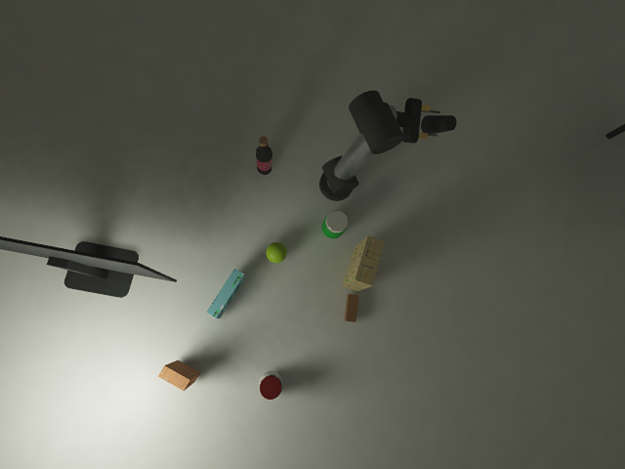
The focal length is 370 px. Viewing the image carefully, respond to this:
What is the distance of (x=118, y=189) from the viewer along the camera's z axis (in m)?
1.403

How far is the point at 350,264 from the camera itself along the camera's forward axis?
140.1 cm

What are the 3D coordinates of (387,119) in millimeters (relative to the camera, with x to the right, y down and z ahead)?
(214, -328, 1069)

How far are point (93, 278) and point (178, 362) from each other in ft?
1.398

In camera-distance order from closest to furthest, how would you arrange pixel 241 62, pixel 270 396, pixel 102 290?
pixel 270 396, pixel 102 290, pixel 241 62

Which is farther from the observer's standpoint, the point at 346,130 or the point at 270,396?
the point at 346,130

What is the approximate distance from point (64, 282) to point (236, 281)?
60.0 cm

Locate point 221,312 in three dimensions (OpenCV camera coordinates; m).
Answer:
(-0.311, 0.264, 1.271)

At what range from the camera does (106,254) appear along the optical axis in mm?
1335

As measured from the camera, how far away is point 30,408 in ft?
3.967

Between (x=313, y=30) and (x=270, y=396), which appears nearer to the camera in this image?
(x=270, y=396)

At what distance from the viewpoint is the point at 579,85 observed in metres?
1.751

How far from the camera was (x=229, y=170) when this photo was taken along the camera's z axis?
146.7 cm

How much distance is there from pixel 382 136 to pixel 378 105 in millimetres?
95

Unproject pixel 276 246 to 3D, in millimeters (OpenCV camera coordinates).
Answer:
(-129, 44, 1349)

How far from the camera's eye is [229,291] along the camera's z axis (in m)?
1.273

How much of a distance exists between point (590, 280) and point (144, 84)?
198.5 cm

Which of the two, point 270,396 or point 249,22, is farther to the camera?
point 249,22

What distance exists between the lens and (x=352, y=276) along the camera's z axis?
1273 mm

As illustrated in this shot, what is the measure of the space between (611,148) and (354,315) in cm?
142.0

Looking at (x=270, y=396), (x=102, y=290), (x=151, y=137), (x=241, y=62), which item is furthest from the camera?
(x=241, y=62)

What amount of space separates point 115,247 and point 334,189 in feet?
2.682

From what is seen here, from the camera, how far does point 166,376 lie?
1.118 m
